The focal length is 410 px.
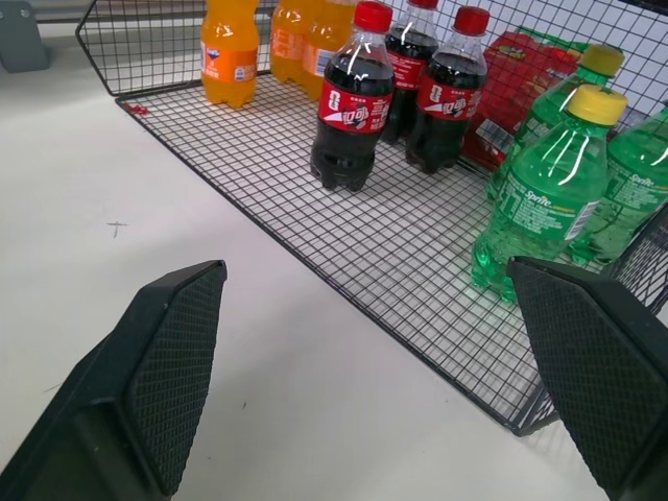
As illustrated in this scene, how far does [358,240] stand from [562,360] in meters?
0.283

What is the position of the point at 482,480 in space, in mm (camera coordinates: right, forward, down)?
(86, 229, 129)

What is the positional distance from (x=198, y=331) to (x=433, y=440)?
0.667 feet

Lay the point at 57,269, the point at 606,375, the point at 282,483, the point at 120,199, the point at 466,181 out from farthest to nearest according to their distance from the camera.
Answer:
the point at 466,181 > the point at 120,199 > the point at 57,269 > the point at 282,483 > the point at 606,375

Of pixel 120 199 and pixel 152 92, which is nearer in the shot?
pixel 120 199

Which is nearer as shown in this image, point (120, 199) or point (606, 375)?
point (606, 375)

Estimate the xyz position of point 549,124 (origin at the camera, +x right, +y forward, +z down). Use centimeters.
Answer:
(19.2, 35.6, -11.0)

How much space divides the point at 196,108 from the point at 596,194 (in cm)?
40.5

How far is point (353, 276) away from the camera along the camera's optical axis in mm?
325

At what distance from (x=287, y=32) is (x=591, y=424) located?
0.540m

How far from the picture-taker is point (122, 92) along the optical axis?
0.455 metres

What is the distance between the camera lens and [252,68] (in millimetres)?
460

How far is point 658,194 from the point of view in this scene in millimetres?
330

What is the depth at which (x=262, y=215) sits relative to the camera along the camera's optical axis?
1.167 feet

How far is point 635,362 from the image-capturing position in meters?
0.062

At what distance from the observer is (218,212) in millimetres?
348

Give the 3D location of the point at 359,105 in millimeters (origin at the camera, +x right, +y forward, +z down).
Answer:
(25, 340, -120)

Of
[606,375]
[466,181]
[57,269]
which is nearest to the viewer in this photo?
[606,375]

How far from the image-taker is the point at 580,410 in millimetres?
74

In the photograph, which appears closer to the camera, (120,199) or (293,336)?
(293,336)

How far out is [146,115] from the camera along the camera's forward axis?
1.432 feet

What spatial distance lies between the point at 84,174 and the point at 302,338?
0.781 ft
